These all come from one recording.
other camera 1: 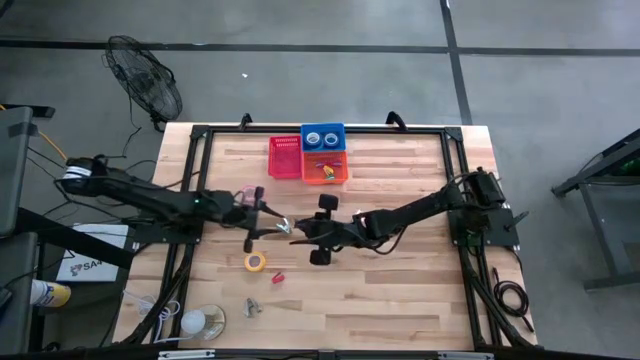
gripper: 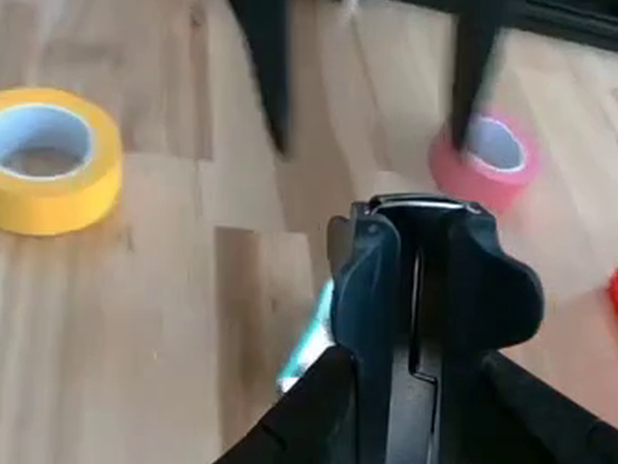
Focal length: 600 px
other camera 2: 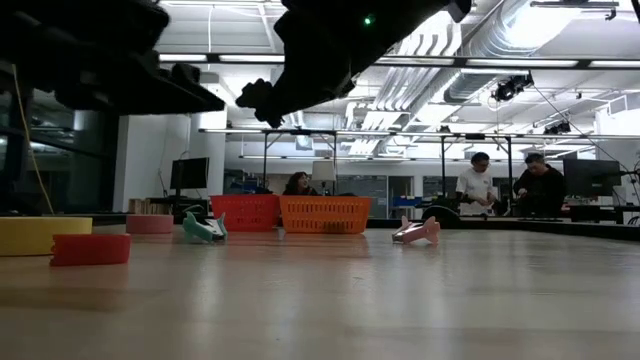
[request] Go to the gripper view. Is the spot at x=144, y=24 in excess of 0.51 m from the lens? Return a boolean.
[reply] false
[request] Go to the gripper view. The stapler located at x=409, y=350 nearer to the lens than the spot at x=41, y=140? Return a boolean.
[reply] true
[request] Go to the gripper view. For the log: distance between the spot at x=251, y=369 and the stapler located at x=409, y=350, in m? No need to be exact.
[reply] 0.16
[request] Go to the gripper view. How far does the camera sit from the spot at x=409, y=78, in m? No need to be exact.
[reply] 0.39
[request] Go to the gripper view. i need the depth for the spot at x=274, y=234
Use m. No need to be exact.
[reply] 0.29
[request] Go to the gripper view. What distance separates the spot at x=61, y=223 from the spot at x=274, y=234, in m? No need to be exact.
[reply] 0.09
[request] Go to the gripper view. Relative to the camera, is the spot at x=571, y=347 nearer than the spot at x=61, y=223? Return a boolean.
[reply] false
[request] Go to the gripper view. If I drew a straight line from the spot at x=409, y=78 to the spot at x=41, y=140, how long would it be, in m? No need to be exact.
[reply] 0.23
